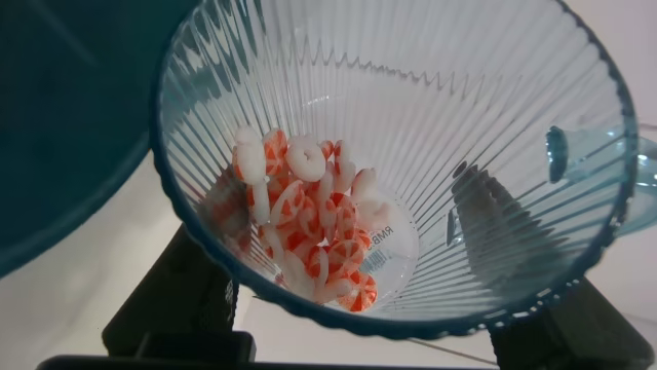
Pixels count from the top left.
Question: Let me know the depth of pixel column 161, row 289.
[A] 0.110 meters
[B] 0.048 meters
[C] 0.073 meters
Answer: C

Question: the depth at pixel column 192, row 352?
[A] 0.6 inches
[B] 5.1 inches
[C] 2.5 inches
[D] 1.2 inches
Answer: C

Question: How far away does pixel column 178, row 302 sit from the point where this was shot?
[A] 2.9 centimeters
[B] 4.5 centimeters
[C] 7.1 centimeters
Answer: C

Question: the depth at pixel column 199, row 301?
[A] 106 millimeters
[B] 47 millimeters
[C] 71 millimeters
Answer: C

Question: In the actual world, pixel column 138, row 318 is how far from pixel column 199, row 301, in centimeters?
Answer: 1.2 centimeters

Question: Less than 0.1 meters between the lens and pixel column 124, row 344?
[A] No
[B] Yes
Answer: B

